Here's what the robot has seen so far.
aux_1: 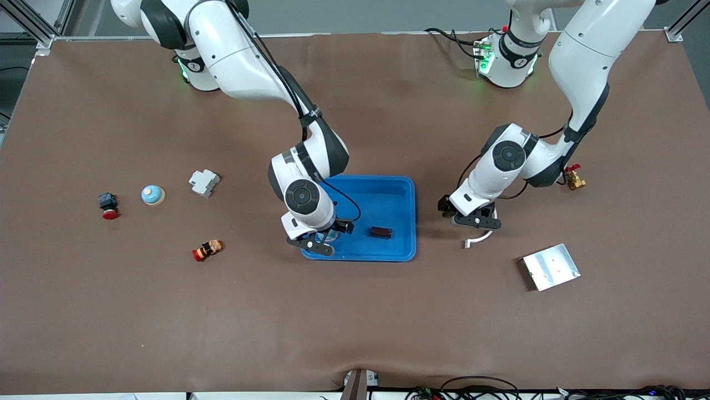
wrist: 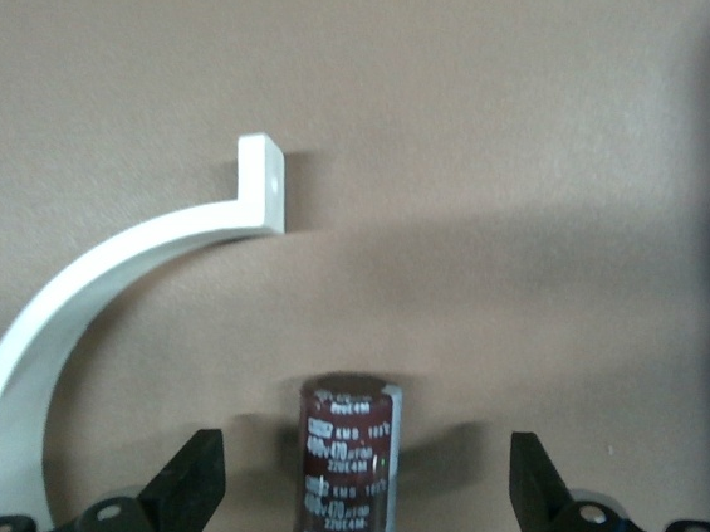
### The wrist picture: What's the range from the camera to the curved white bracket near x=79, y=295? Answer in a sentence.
The curved white bracket near x=79, y=295 has a depth from the camera of 5.2in.

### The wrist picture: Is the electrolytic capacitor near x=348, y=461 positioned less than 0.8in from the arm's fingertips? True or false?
False.

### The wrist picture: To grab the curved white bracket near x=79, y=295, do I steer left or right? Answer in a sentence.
To bring the tool in line with the curved white bracket near x=79, y=295, nudge it left.

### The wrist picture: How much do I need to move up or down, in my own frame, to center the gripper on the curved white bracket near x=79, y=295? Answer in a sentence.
To line the gripper up with the curved white bracket near x=79, y=295 in its own frame, it must move 2.3in up.

